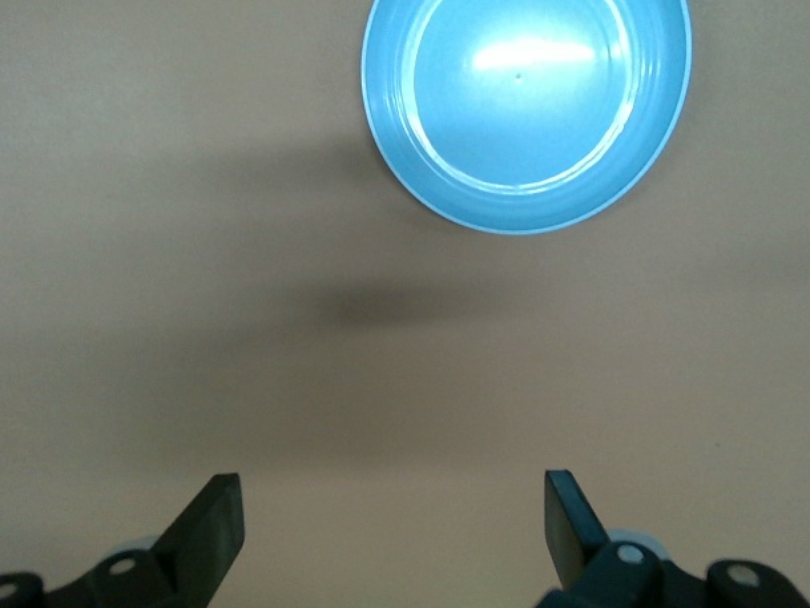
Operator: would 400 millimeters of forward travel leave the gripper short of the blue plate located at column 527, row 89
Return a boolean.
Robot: False
